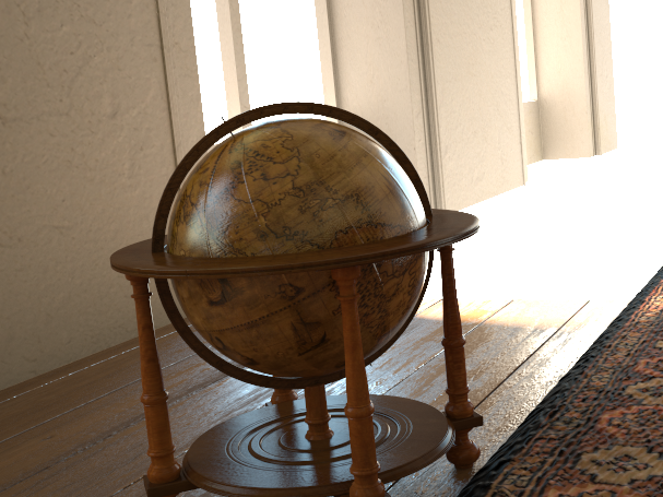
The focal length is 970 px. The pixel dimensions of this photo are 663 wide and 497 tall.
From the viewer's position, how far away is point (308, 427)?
11.6 feet

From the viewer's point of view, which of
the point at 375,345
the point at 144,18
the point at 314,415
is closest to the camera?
the point at 375,345

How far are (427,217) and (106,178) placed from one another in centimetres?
339

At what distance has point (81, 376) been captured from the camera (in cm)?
573

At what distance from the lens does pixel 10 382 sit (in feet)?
18.6

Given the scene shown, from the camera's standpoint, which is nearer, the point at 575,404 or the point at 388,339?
the point at 388,339

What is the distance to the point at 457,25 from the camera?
1170cm

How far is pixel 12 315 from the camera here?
570 cm

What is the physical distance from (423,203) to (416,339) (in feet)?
7.61

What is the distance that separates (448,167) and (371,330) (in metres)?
8.39

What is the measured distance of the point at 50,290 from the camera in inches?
234

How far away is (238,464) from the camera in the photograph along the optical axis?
3.35m

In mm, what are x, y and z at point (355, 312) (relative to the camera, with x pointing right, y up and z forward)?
(74, -193, 2923)

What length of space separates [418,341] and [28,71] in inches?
109

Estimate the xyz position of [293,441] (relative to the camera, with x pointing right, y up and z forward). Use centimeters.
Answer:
(-13, -69, 351)

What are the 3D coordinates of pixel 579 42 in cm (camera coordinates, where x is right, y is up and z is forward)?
(455, 379, 1738)

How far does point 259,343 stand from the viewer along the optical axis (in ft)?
10.3

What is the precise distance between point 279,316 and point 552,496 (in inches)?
45.1

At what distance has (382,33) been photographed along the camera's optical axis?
422 inches

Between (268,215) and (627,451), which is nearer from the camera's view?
(268,215)

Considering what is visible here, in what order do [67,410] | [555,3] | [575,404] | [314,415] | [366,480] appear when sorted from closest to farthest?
[366,480] → [314,415] → [575,404] → [67,410] → [555,3]

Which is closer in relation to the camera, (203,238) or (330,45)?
(203,238)

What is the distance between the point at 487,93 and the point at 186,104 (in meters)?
6.30
